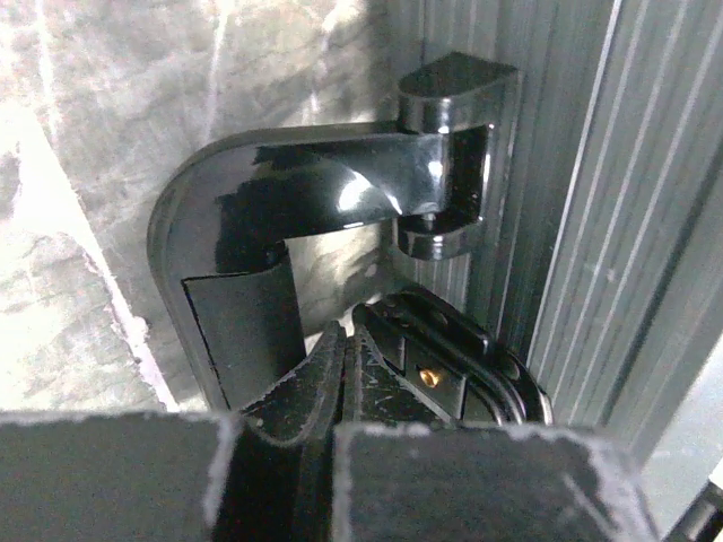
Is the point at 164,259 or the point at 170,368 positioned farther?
the point at 170,368

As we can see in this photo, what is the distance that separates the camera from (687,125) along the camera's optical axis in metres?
0.07

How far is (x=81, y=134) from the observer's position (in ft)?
0.28

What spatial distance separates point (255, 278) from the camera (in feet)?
0.32

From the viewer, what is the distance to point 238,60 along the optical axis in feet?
0.32

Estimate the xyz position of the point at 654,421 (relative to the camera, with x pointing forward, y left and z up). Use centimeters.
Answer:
(9.2, -5.7, -2.9)

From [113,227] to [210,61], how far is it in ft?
0.12

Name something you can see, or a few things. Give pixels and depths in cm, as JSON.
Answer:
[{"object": "glossy black handle", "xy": [269, 192], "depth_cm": 8.8}, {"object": "black latch", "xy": [461, 373], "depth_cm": 12.1}]

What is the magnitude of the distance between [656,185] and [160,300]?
10.1 centimetres

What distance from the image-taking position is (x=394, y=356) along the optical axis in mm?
138

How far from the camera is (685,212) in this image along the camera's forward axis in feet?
0.23

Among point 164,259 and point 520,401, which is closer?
point 164,259

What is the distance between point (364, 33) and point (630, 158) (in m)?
0.07

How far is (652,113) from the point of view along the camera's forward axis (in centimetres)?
6.9

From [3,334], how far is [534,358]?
0.11 meters

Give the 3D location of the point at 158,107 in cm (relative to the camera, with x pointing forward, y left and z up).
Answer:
(9.2, 3.8, 3.1)

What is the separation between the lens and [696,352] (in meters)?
0.08

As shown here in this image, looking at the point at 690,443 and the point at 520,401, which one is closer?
the point at 690,443
